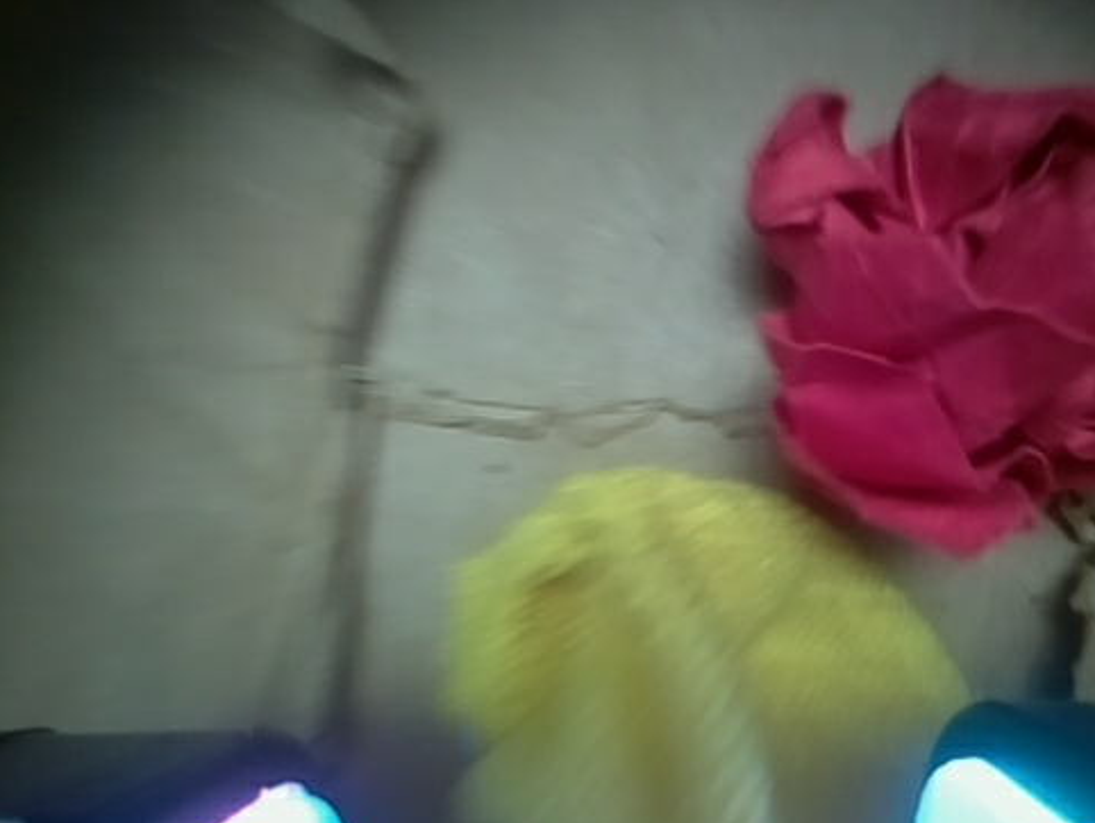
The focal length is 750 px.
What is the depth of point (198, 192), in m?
0.10
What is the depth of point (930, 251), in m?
0.07
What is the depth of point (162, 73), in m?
0.10
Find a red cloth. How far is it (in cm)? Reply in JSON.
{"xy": [1039, 303], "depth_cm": 6.5}
